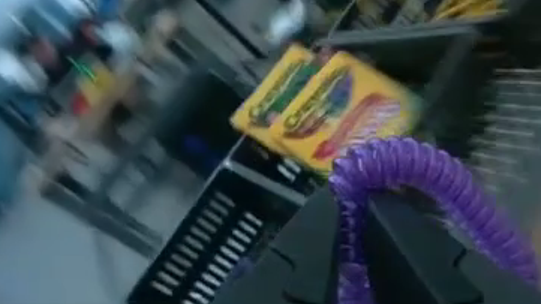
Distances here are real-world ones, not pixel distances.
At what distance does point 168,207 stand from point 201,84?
3.252ft

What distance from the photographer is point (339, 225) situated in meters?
0.089

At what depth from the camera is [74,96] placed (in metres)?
3.026

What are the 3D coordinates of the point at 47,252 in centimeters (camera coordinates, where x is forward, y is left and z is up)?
(371.5, 162.0, -72.6)

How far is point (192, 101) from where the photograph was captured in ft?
8.924

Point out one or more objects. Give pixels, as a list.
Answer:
- coil (348, 282)

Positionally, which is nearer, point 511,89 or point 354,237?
point 354,237

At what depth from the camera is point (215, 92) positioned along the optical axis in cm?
276.0

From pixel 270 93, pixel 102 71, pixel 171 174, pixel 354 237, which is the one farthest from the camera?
pixel 171 174

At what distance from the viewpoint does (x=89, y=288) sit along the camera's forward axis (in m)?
3.758

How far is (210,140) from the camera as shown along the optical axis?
2.797 meters

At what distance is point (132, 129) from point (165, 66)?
1.481 ft

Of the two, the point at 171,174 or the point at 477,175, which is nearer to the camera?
the point at 477,175

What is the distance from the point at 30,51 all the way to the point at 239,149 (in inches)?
123.76

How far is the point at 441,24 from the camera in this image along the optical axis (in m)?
0.247

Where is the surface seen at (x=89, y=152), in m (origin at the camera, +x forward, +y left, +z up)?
(3.140, 1.129, 0.006)

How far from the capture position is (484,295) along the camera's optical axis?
2.38 inches

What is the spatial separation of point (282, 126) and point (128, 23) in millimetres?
2968
